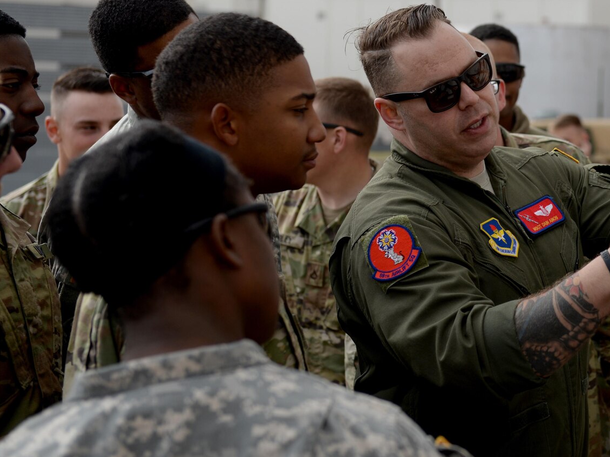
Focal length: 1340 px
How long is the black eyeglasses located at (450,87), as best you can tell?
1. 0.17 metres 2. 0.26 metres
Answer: 1
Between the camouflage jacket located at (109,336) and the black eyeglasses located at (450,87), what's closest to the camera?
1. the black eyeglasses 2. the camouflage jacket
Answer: 2
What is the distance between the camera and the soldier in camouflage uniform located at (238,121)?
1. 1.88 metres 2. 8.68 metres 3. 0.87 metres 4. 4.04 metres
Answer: 1
